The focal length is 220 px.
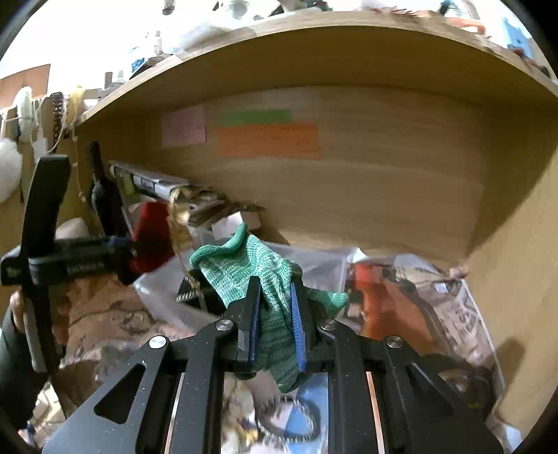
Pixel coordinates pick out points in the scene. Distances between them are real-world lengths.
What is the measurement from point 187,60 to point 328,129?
0.806ft

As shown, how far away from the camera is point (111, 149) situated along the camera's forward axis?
1.276 feet

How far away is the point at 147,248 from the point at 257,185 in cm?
26.6

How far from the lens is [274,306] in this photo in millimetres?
114

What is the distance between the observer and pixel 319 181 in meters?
0.365

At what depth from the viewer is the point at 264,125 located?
356mm

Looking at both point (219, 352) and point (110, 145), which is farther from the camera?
point (110, 145)

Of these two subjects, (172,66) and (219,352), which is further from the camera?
(172,66)

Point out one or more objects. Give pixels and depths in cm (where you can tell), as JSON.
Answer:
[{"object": "green knitted glove", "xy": [244, 269], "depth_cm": 14.1}, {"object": "pouch", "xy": [150, 238], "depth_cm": 19.7}, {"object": "orange magazine", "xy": [380, 304], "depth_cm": 30.2}, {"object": "shelf", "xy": [314, 45]}]

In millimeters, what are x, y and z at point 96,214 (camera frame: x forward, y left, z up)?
(297, 328, 32)

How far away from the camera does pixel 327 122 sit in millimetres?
313

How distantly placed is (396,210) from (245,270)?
0.995ft

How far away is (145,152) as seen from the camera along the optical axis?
0.494 metres

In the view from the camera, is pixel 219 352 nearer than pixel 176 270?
Yes

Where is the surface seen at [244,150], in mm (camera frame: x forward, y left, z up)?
(394, 58, 157)

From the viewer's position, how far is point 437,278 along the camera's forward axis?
327mm

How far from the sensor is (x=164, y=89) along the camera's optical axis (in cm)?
22.2

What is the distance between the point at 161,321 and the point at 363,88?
18.80 inches
